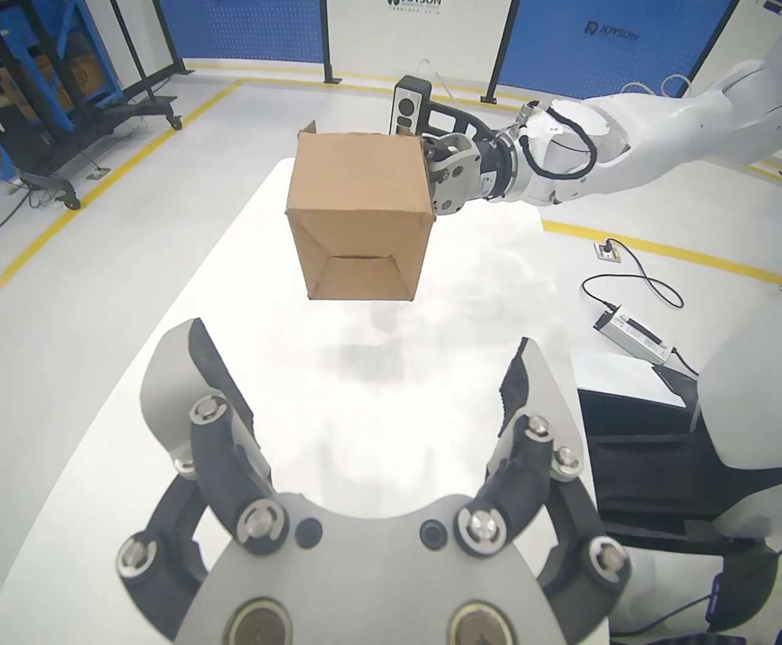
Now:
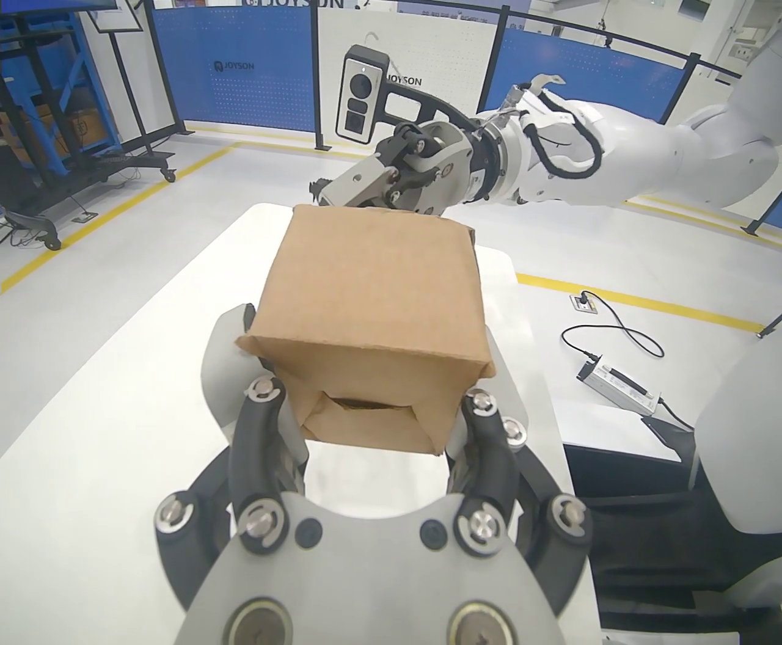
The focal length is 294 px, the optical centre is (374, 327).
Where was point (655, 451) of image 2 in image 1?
[662, 396]
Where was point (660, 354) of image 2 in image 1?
[679, 304]
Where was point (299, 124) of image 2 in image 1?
[305, 55]
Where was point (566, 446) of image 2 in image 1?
[579, 391]
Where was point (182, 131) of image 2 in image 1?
[182, 71]
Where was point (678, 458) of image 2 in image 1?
[683, 404]
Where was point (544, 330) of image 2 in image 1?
[566, 279]
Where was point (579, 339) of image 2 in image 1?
[599, 289]
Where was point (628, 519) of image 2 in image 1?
[631, 455]
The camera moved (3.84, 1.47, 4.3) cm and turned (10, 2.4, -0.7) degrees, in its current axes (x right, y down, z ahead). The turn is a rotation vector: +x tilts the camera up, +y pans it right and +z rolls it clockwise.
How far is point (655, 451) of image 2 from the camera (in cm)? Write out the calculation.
Same point in image 1: (662, 396)
Lens distortion: too large to triangulate
Estimated depth ≈ 59.8 cm
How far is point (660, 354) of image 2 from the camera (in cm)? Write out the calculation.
Same point in image 1: (679, 304)
Lens distortion: too large to triangulate
Estimated depth ≈ 131.9 cm
